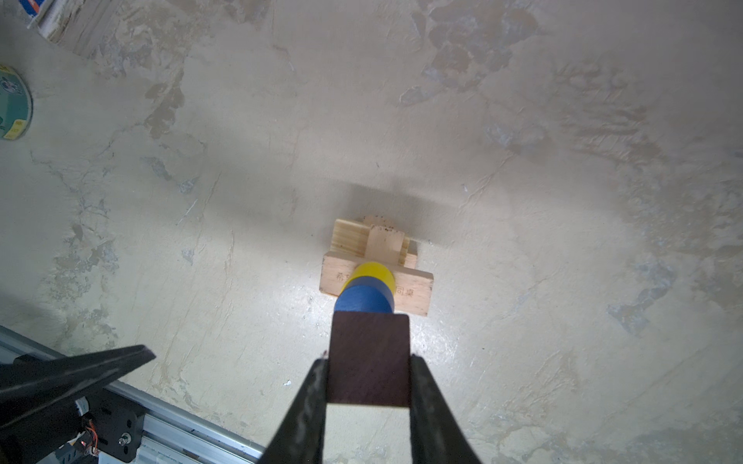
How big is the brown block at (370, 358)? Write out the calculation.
Actual size ≈ 2.8 cm
Edge pixels: (328, 357), (409, 360)
Size in pixels = √((409 − 328)² + (360 − 357)²) = 81 px
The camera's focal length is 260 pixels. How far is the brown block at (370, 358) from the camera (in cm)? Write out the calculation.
Depth = focal length × actual size ÷ size in pixels = 260 × 2.8 ÷ 81 = 9.0 cm
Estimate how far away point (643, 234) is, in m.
0.205
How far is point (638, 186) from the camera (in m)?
0.202
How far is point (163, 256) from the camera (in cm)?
29.2
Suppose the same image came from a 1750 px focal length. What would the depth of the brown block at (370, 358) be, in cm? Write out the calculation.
Depth = focal length × actual size ÷ size in pixels = 1750 × 2.8 ÷ 81 = 60.5 cm
